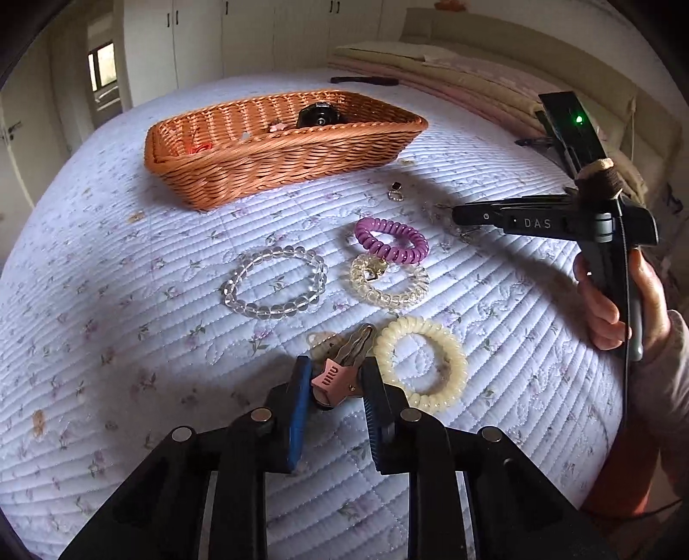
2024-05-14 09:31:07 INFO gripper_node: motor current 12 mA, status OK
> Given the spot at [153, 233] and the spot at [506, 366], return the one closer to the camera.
the spot at [506, 366]
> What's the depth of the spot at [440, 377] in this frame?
5.2 in
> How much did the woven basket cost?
Can't tell from a photo.
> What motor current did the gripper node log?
12 mA
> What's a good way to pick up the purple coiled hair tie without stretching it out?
Grip it lightly on one side and lift.
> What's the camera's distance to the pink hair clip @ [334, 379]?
4.6 in
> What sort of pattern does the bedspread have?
It has small scattered flowers on a pale fabric with quilted lines.
